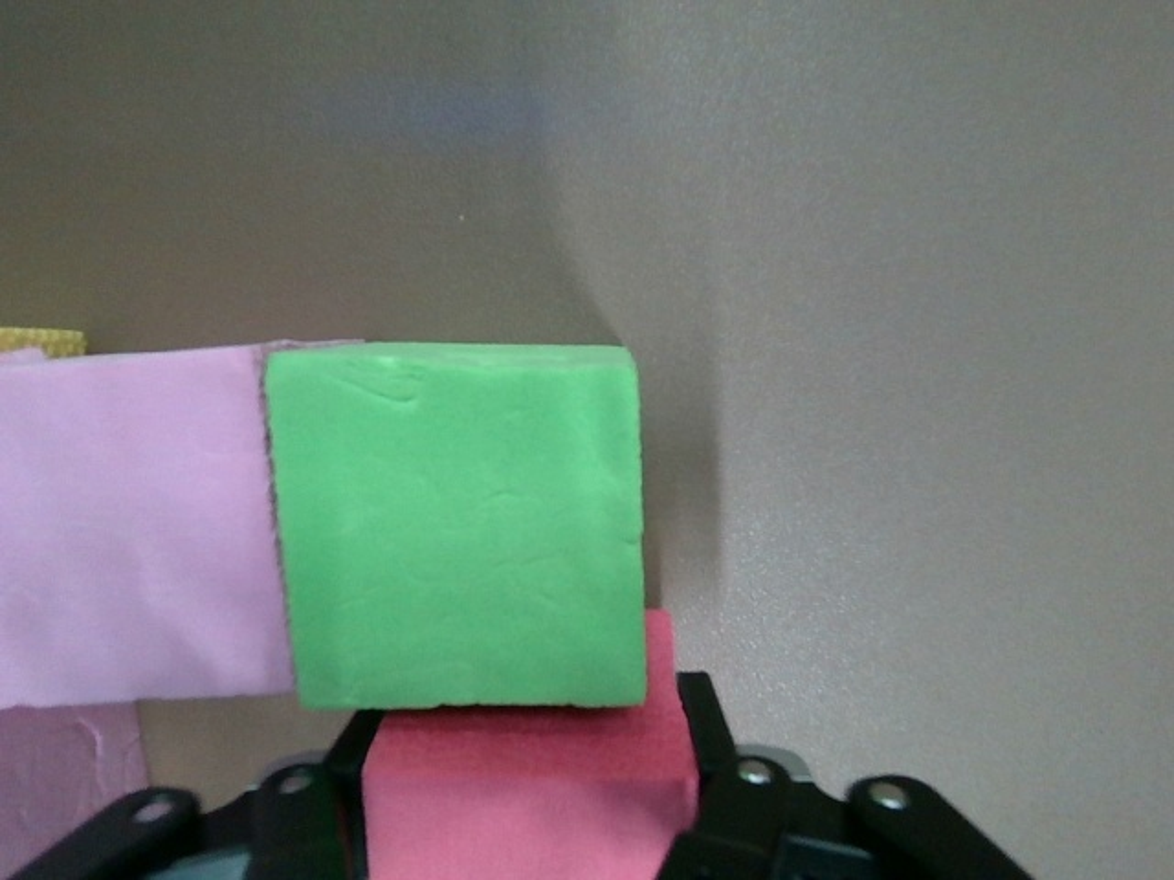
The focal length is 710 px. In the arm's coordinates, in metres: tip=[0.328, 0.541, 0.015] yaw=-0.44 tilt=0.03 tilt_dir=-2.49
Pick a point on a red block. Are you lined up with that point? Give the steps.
Red block: at (523, 770)
Where the gripper would land: (544, 701)
Offset right in the picture: about 0.000 m
Offset up in the picture: about 0.010 m (measured parallel to the ground, though from here the point appears below the landing spot)
Picture right, in the arm's axes = (cos(yaw), sin(yaw)) = (cos(-0.44), sin(-0.44)) = (0.905, -0.426)
Picture up, in the arm's axes = (-sin(yaw), cos(yaw)) = (0.426, 0.905)
Move = offset right * picture right + offset up * picture up = 0.000 * (0.905, -0.426) + 0.010 * (0.426, 0.905) = (0.004, 0.009) m
New position = tip + move = (0.328, 0.541) + (0.004, 0.009) = (0.332, 0.550) m
Distance to move = sqrt(0.004^2 + 0.009^2) = 0.010 m
Lined up (within 0.02 m)? 0.010 < 0.02, so yes
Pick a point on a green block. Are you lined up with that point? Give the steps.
Green block: at (457, 523)
Where the gripper would land: (544, 701)
Offset right in the picture: about -0.009 m
Offset up in the picture: about 0.053 m
Picture right, in the arm's axes = (cos(yaw), sin(yaw)) = (cos(-0.44), sin(-0.44)) = (0.905, -0.426)
Picture up, in the arm's axes = (-sin(yaw), cos(yaw)) = (0.426, 0.905)
Move = offset right * picture right + offset up * picture up = -0.009 * (0.905, -0.426) + 0.053 * (0.426, 0.905) = (0.014, 0.052) m
New position = tip + move = (0.328, 0.541) + (0.014, 0.052) = (0.342, 0.593) m
Distance to move = sqrt(0.014^2 + 0.052^2) = 0.054 m
Lined up (within 0.02 m)? 0.054 >= 0.02, so no
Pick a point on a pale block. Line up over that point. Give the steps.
Pale block: at (131, 530)
Where the gripper would land: (544, 701)
Offset right in the picture: about -0.063 m
Offset up in the picture: about 0.052 m
Picture right, in the arm's axes = (cos(yaw), sin(yaw)) = (cos(-0.44), sin(-0.44)) = (0.905, -0.426)
Picture up, in the arm's axes = (-sin(yaw), cos(yaw)) = (0.426, 0.905)
Move = offset right * picture right + offset up * picture up = -0.063 * (0.905, -0.426) + 0.052 * (0.426, 0.905) = (-0.035, 0.074) m
New position = tip + move = (0.328, 0.541) + (-0.035, 0.074) = (0.293, 0.615) m
Distance to move = sqrt((-0.035)^2 + 0.074^2) = 0.082 m
Lined up already (within 0.02 m)? 0.082 >= 0.02, so no
